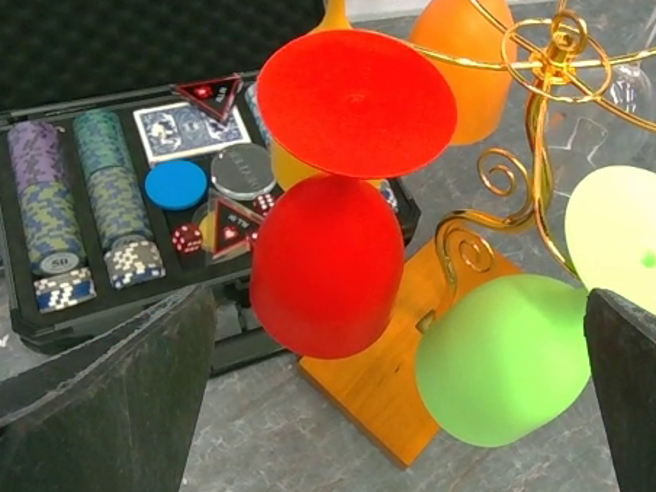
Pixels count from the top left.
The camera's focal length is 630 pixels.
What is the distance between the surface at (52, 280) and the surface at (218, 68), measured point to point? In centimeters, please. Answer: Around 26.1 cm.
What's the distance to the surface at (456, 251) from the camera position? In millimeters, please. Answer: Around 585 mm.
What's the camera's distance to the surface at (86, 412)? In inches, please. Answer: Around 3.7 in.
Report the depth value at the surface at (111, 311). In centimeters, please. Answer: Around 49.2 cm.
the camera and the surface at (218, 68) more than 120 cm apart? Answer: No.
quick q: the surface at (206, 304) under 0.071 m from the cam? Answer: No.
